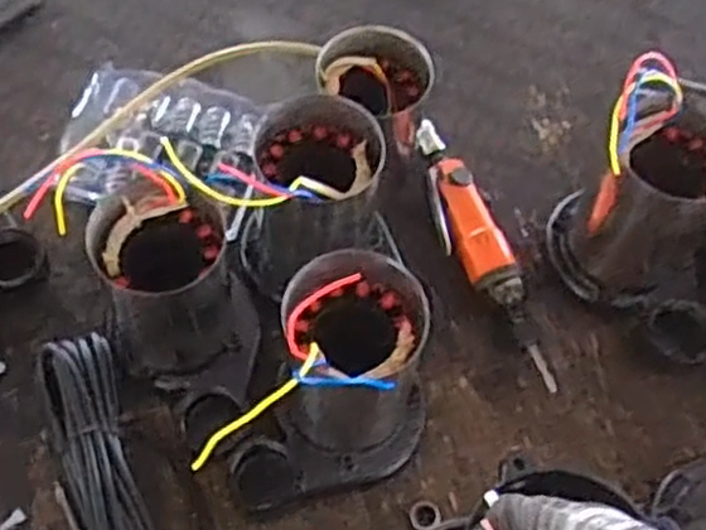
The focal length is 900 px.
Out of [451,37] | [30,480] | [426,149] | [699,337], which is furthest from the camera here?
[451,37]

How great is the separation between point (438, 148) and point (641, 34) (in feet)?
0.82

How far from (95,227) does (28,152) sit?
253mm

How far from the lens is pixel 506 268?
2.438 ft

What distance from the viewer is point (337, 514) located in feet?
2.20

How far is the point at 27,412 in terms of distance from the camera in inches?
27.37

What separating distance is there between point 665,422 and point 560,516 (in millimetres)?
358

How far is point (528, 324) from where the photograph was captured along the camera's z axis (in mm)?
739

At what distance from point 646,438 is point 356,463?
0.24 metres

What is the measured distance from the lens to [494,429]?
72.4 centimetres

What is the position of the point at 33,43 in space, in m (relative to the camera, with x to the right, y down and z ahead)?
(-0.315, -0.218, 0.865)

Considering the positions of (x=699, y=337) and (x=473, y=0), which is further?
(x=473, y=0)

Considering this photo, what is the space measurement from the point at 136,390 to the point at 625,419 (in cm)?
39.0

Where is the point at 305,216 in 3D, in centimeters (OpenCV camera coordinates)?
(-3.5, -3.6, 65.9)

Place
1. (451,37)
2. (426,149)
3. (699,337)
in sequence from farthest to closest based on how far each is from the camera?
(451,37) → (426,149) → (699,337)

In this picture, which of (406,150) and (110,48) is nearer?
(406,150)

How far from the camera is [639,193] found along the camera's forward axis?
705 millimetres

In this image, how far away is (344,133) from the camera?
0.68 m

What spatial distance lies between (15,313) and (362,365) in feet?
1.05

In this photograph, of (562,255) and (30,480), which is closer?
(30,480)

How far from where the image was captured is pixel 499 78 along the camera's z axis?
2.889ft

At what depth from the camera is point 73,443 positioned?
0.63 metres

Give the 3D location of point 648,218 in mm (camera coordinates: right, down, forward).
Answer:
(227, -35, 713)
